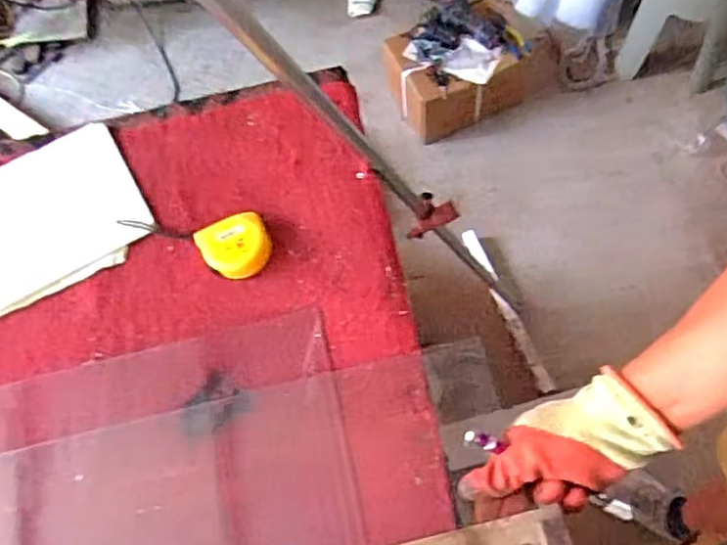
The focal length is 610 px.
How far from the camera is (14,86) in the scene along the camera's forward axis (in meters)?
2.054

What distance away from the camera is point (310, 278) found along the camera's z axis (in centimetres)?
67.2

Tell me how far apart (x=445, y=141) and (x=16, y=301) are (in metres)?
1.308

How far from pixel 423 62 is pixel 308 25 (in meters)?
0.565

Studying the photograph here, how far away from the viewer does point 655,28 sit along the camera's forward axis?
168.0cm

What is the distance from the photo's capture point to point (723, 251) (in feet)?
5.051

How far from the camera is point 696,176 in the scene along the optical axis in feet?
5.429

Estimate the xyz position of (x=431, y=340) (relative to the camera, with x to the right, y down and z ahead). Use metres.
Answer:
(0.167, 0.164, 1.451)

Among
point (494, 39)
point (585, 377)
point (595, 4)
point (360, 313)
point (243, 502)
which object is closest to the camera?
point (243, 502)

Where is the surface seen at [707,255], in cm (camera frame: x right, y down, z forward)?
(90.4, -4.4, 153.8)

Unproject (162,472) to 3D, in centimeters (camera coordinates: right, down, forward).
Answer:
(-19.1, 19.2, 59.8)

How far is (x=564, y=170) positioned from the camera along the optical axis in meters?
1.728

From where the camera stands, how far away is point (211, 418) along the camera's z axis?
61.3 centimetres

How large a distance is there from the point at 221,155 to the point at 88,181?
0.509 ft

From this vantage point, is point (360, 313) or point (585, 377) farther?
point (585, 377)

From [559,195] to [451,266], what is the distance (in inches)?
16.83

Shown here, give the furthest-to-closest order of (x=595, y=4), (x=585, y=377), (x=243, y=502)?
(x=595, y=4)
(x=585, y=377)
(x=243, y=502)

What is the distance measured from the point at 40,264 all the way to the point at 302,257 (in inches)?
11.60

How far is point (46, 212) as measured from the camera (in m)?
0.737

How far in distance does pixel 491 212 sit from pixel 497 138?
25.9 cm

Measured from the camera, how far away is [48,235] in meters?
0.725

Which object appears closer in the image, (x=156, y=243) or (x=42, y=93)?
(x=156, y=243)
